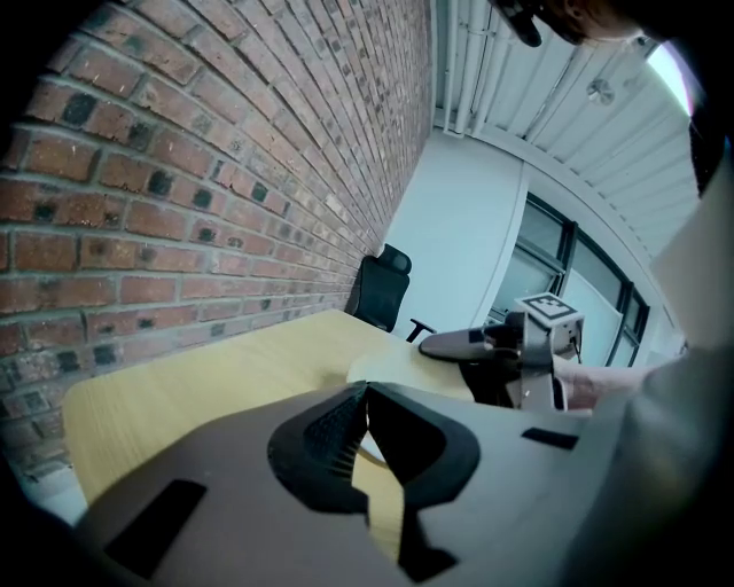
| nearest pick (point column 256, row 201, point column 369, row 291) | point column 256, row 201 |
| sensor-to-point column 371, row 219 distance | 105.6 cm |
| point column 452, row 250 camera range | 145.8 cm |
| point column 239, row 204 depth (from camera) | 30.0 cm |
